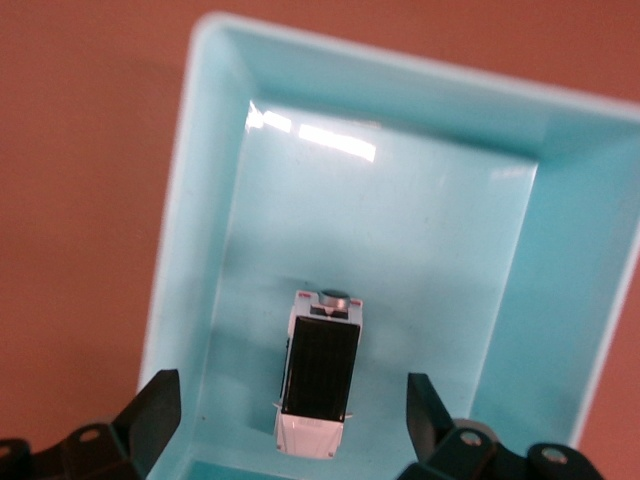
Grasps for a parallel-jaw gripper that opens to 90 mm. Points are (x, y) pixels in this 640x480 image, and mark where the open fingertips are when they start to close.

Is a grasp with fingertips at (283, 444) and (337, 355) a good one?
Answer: No

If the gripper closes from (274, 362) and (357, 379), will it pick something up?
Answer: Yes

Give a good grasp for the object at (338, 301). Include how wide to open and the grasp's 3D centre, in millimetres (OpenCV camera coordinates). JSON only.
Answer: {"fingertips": [[271, 366], [360, 381]], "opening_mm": 67, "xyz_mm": [-5, 99, 290]}

